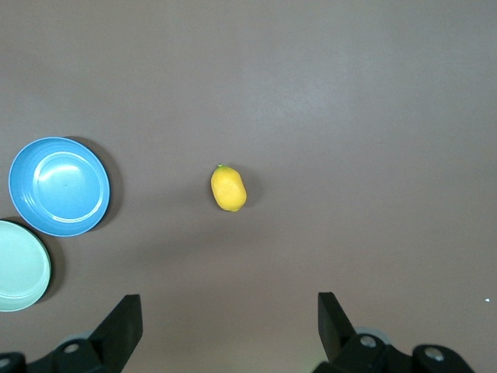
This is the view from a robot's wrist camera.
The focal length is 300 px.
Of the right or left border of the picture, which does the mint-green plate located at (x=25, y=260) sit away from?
right

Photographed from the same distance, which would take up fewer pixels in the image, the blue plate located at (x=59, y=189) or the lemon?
the lemon

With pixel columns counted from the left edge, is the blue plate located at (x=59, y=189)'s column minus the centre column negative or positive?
negative

